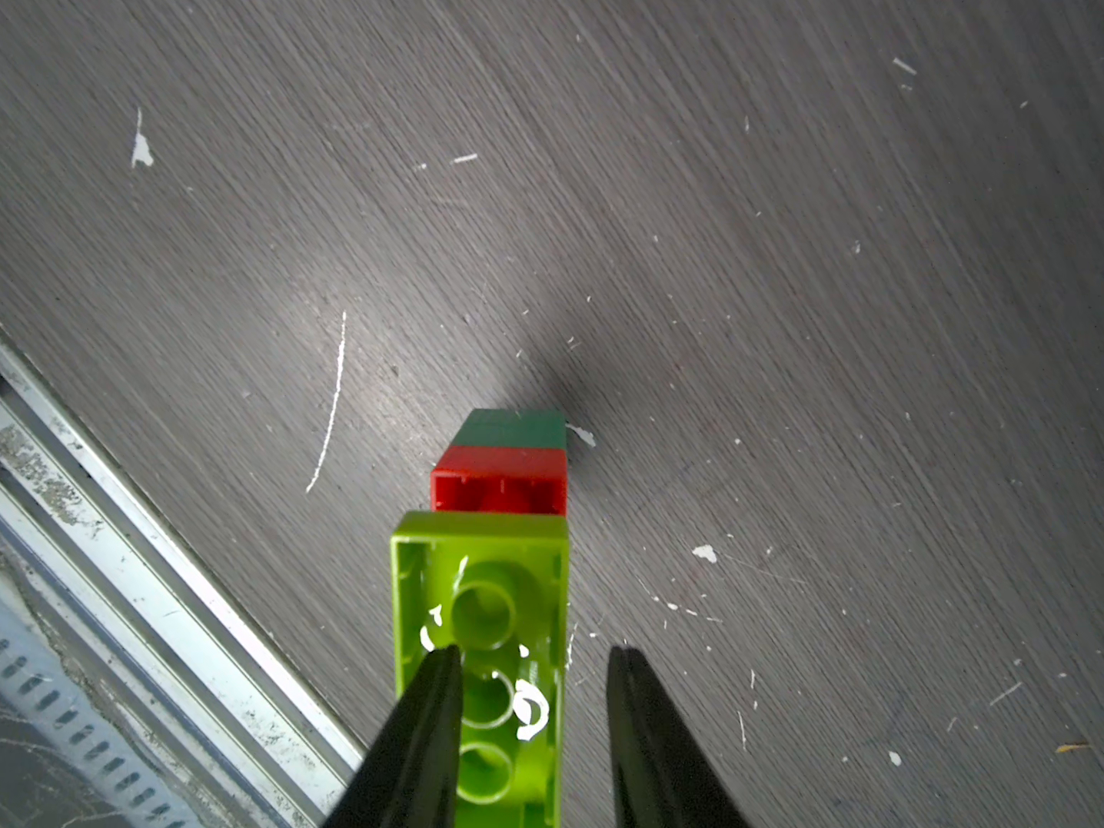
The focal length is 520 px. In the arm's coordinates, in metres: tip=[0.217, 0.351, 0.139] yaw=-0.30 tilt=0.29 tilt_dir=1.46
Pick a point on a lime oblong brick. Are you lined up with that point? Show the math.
Lime oblong brick: at (482, 630)
Going straight down, the gripper lands at: (548, 673)
Error right in the picture ≈ -0.011 m
Error up in the picture ≈ 0.010 m
Picture right, in the arm's axes = (cos(yaw), sin(yaw)) = (cos(-0.30), sin(-0.30)) = (0.955, -0.296)
Picture up, in the arm's axes = (-sin(yaw), cos(yaw)) = (0.296, 0.955)
Move = error right * picture right + error up * picture up = -0.011 * (0.955, -0.296) + 0.010 * (0.296, 0.955) = (-0.008, 0.013) m
New position = tip + move = (0.217, 0.351) + (-0.008, 0.013) = (0.209, 0.364) m
Distance to move = sqrt((-0.008)^2 + 0.013^2) = 0.015 m
Lined up (within 0.02 m)? 0.015 < 0.02, so yes
